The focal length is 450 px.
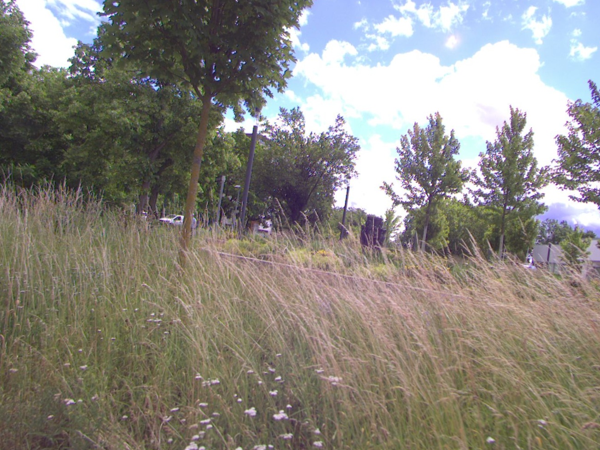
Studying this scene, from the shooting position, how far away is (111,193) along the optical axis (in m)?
34.0

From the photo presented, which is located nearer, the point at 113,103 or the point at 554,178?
the point at 554,178

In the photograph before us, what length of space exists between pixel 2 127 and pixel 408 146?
2372cm

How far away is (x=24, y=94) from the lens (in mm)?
26869

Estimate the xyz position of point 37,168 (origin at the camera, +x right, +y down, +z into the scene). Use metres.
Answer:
(-16.60, -3.47, 31.06)

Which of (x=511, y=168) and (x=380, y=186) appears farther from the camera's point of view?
(x=380, y=186)

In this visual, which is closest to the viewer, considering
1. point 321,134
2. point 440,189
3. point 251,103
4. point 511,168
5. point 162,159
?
point 251,103

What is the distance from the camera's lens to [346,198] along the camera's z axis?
3514cm

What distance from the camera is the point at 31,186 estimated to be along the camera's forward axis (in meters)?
27.8

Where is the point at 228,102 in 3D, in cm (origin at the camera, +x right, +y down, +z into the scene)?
(-104, -175, 697)

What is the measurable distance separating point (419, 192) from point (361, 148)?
14.8m

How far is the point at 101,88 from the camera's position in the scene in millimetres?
21585

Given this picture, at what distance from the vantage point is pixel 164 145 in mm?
22103

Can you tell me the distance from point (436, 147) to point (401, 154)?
1.44 m

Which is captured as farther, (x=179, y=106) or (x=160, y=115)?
(x=179, y=106)

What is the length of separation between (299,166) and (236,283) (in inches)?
1208

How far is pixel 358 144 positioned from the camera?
34.3 meters

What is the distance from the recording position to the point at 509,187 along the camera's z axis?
1716 centimetres

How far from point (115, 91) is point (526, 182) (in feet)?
59.1

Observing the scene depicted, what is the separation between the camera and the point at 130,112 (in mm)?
20132

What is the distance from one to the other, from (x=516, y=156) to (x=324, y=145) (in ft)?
59.1

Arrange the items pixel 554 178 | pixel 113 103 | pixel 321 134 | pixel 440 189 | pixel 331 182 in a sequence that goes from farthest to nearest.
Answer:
pixel 321 134 > pixel 331 182 > pixel 113 103 > pixel 440 189 > pixel 554 178

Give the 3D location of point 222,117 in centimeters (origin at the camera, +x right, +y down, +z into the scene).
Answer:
(-358, -487, 2196)
